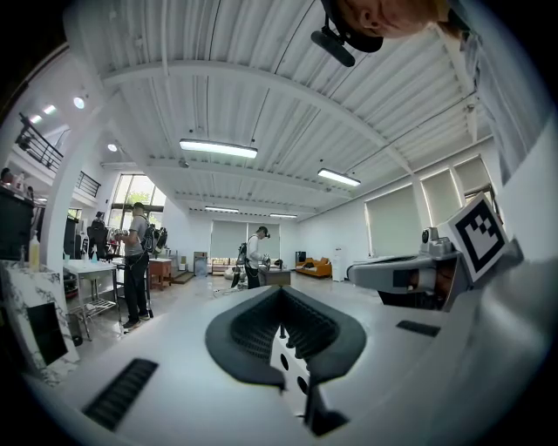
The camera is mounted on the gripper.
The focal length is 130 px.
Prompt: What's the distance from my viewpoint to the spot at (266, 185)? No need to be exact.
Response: Looks like 3.5 m.

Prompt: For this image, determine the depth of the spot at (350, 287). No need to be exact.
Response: Depth: 3.4 m.

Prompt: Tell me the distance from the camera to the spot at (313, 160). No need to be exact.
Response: It's about 2.5 m away.

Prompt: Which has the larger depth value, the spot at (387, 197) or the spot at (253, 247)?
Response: The spot at (387, 197) lies farther out.

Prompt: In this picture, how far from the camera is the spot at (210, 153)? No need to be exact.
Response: Depth: 2.2 m.

